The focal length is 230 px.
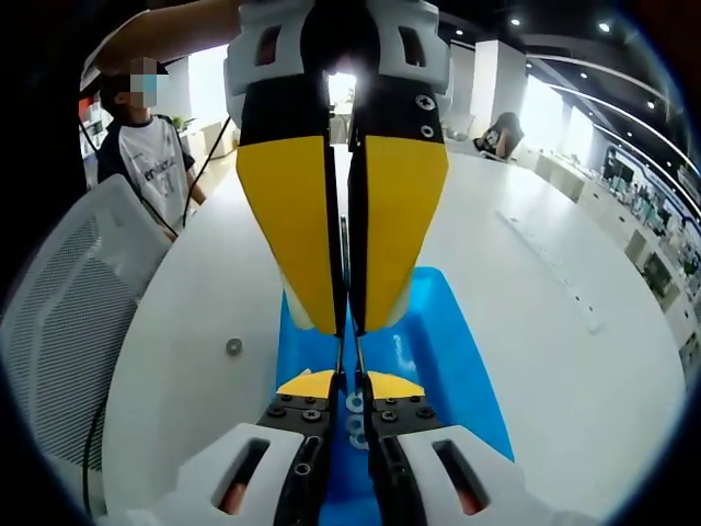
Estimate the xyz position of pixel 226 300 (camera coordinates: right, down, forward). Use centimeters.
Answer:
(-13.0, 3.4, 20.9)

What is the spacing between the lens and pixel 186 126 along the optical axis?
2403 millimetres

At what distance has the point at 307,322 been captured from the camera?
53 millimetres

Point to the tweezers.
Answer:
(345, 253)

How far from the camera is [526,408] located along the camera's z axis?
5.08 inches

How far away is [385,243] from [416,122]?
0.104 feet

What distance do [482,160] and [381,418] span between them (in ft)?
2.992

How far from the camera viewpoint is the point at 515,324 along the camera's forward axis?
0.196m

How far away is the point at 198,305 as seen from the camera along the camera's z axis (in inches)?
7.92

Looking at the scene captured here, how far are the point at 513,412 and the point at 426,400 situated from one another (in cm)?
13.7

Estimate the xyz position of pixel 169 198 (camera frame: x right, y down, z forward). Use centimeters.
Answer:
(-63.5, -23.6, 58.2)

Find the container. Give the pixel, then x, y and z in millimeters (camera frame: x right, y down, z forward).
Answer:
[460, 362], at (72, 64, 135)

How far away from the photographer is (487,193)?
1.483 ft

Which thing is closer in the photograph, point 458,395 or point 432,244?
point 458,395

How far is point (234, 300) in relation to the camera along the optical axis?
0.210 m

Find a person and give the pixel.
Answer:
[142,143]

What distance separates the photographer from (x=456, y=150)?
174.8 centimetres

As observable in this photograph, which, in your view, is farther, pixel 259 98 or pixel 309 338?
pixel 309 338

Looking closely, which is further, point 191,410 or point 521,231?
point 521,231

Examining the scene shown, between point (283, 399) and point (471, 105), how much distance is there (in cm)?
422.4
